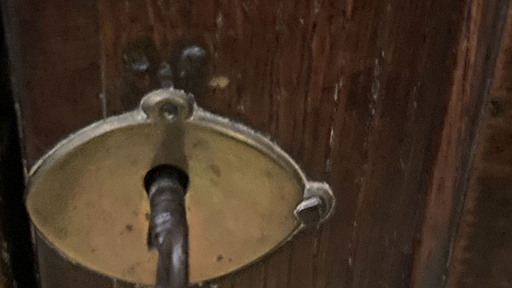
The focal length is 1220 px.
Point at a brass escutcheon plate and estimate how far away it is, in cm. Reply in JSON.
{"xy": [218, 192], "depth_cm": 25.6}
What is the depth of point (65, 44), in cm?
24.1
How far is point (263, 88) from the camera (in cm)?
24.5
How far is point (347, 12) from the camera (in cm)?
23.5
